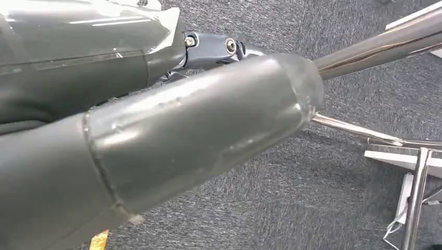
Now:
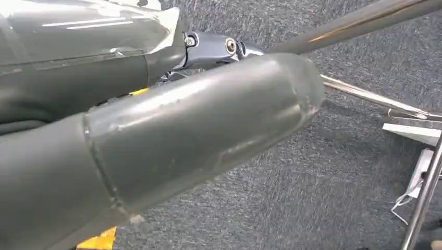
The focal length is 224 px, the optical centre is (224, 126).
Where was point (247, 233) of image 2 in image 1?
out of view
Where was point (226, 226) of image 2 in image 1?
out of view
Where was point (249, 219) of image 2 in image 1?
out of view
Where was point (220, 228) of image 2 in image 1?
out of view
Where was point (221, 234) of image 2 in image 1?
out of view
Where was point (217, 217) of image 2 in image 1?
out of view
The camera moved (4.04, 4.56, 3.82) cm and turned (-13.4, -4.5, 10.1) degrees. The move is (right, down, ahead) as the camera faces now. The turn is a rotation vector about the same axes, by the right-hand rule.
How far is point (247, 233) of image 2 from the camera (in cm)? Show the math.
Match in image 1: out of view, so can't triangulate
Depth ≈ 62.2 cm
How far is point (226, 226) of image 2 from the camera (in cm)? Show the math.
Match in image 1: out of view, so can't triangulate
Depth ≈ 59.2 cm
